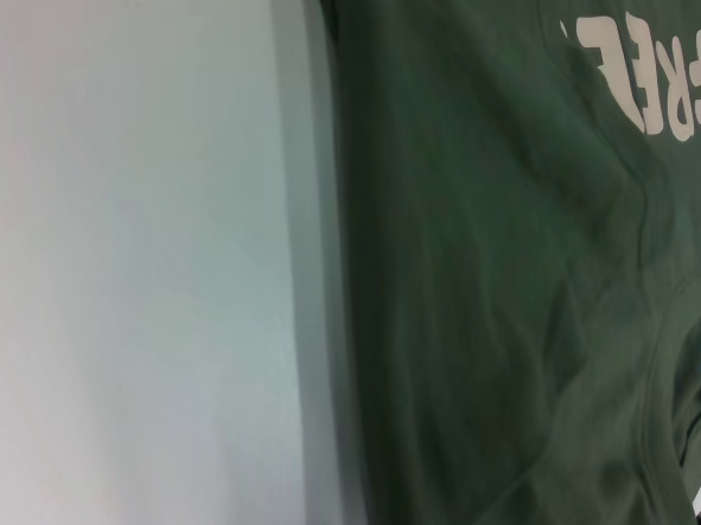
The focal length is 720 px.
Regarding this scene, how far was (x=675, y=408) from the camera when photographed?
1.034ft

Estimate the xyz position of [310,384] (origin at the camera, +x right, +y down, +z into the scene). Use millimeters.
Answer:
(-10, 29, 174)

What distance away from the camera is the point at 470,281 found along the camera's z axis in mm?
209

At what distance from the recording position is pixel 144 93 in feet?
0.487

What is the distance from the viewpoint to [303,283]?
0.574 ft

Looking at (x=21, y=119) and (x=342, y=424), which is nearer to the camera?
(x=21, y=119)

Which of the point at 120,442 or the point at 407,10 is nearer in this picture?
the point at 120,442

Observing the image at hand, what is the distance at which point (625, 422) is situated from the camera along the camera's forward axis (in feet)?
0.927

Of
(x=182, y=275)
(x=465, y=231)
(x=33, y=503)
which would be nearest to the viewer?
(x=33, y=503)

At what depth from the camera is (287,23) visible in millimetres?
179

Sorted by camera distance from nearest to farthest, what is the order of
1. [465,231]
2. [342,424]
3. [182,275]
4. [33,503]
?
[33,503]
[182,275]
[342,424]
[465,231]

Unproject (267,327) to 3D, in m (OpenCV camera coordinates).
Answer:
(-0.019, 0.015, 0.166)

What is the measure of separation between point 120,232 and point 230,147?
0.034m

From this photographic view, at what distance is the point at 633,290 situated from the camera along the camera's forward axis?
29.0cm

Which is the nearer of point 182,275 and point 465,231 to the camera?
point 182,275

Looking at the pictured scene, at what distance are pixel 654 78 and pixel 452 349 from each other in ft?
0.677

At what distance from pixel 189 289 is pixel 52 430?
3.8 centimetres

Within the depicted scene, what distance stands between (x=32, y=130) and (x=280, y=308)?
0.066 m

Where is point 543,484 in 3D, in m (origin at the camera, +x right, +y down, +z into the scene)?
(0.060, 0.070, 0.229)

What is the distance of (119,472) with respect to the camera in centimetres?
13.8

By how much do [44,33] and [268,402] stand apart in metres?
0.089

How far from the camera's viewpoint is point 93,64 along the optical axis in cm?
14.1

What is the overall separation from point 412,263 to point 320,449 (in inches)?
2.08
